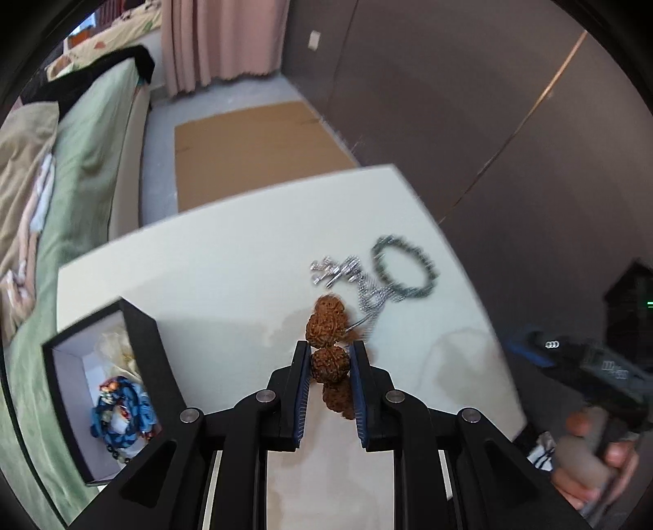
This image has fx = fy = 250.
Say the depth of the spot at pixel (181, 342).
About 17.6 centimeters.
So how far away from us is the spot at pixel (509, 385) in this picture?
About 20.3 centimeters.
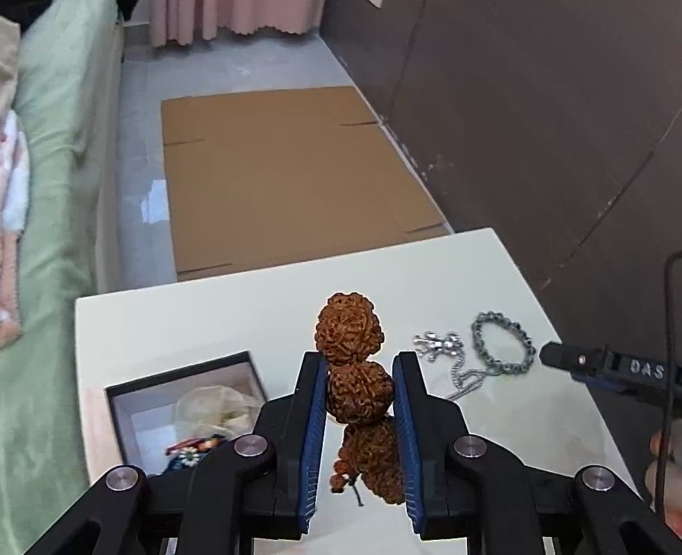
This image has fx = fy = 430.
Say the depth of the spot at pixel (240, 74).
About 134.3 centimeters.
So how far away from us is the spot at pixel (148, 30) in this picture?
About 128.0 centimeters.
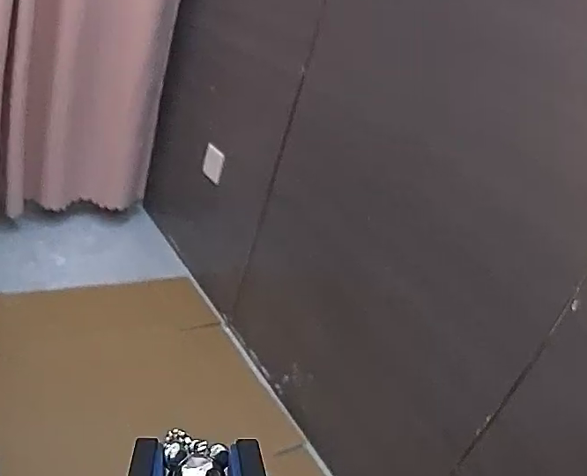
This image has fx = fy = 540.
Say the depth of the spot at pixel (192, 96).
About 158.1 centimeters.
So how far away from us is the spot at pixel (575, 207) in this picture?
About 70.8 centimeters.
